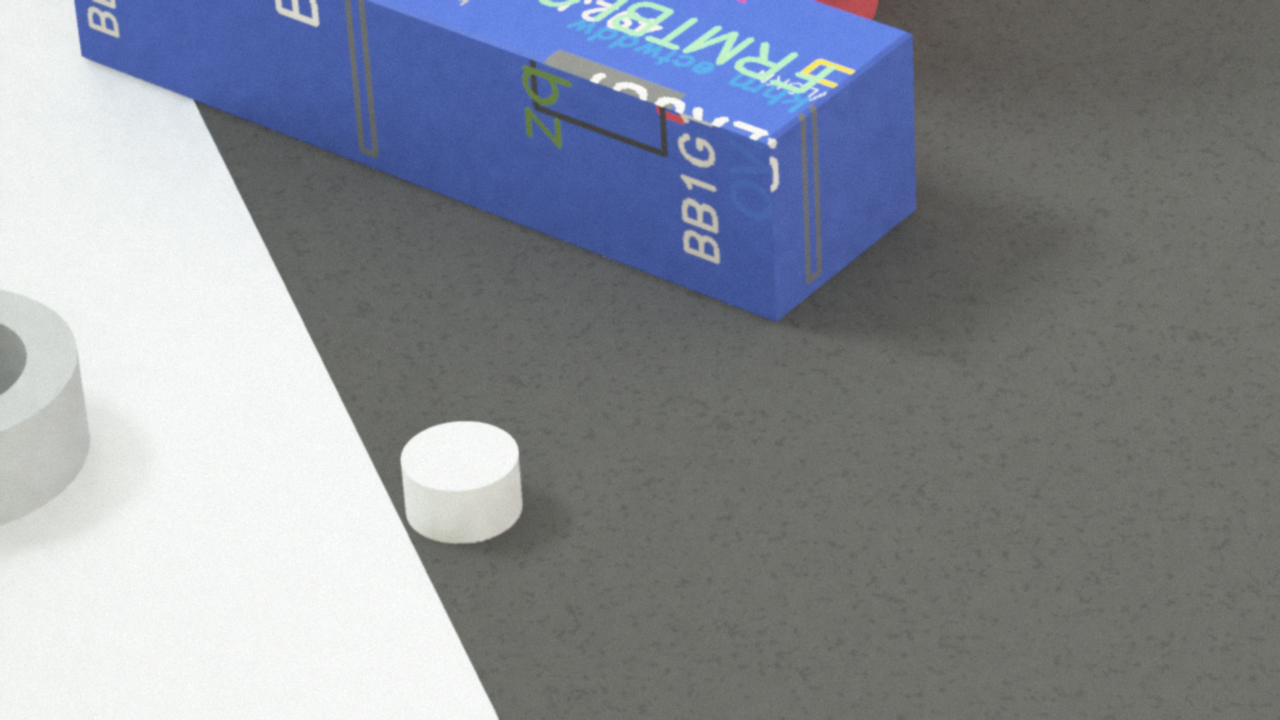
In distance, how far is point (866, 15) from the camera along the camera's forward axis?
950 millimetres

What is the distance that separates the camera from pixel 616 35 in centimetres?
87.7

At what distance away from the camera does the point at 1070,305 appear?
0.868m

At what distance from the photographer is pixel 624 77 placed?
865mm

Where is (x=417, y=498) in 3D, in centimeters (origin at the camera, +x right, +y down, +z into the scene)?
(-3.8, 2.4, 81.6)

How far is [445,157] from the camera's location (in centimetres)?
90.2

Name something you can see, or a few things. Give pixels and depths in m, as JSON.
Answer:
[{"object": "cap", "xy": [461, 482], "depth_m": 0.813}]

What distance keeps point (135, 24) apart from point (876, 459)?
0.640 feet

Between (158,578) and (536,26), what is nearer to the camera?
(158,578)

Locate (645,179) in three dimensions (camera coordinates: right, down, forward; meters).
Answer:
(0.001, -0.033, 0.870)

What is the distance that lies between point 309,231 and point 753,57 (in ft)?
0.308

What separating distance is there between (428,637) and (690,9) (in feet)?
0.482

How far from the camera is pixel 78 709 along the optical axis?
2.580 ft

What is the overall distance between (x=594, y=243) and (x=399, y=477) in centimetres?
7.5

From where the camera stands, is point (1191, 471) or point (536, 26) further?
point (536, 26)

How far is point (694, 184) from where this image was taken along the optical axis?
2.830 feet

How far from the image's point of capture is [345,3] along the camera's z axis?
2.945 ft

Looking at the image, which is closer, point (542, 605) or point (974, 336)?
point (542, 605)
